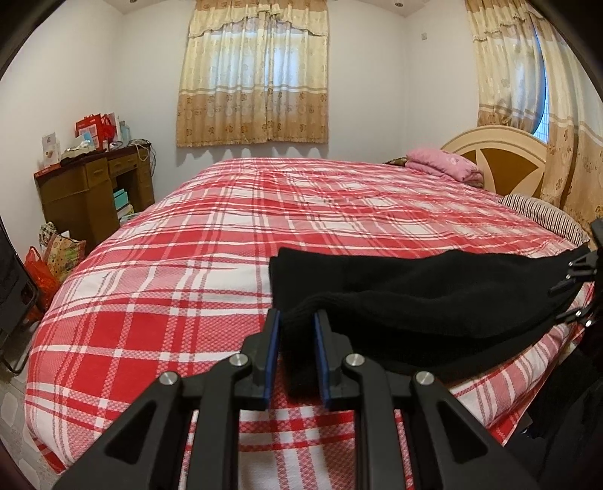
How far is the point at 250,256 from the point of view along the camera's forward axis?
0.791ft

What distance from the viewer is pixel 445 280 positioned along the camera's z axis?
21.0cm

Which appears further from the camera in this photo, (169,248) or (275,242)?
(275,242)

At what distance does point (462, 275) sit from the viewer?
8.62 inches

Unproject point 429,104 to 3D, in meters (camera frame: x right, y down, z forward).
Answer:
(1.382, -1.566, 1.665)

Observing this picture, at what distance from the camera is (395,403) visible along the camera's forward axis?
0.209ft

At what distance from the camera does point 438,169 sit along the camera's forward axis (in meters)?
1.288

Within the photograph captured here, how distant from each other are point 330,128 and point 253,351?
8.033ft

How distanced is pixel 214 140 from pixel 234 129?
219mm

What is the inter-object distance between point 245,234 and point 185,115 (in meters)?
2.199

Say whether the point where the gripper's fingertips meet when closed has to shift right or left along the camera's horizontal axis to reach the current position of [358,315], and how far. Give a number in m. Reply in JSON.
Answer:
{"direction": "right", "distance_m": 0.038}

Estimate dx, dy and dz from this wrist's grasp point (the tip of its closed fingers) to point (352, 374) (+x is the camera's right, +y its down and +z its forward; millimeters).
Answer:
(21, 6, -58)

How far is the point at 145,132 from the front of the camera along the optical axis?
68.82 inches

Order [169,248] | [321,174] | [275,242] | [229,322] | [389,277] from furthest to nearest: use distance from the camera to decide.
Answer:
[321,174] → [275,242] → [169,248] → [389,277] → [229,322]

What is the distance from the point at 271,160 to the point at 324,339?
1.300m

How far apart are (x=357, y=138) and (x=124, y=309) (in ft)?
8.330

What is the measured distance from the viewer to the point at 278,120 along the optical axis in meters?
1.934

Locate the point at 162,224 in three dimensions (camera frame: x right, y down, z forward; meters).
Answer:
(-0.200, -0.051, 0.309)

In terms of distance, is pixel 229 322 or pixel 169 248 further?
pixel 169 248

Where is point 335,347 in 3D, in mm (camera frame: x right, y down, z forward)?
(17, 37, 89)

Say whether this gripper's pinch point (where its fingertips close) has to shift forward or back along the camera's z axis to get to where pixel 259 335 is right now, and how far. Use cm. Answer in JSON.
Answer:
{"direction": "back", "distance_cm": 3.2}

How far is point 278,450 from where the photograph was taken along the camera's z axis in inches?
3.33

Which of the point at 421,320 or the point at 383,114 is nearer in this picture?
the point at 421,320

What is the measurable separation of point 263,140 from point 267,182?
1657 mm

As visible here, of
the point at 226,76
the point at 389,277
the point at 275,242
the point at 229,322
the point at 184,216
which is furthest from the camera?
the point at 226,76

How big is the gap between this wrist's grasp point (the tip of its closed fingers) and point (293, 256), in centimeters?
7.8

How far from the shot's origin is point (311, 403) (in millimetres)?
111
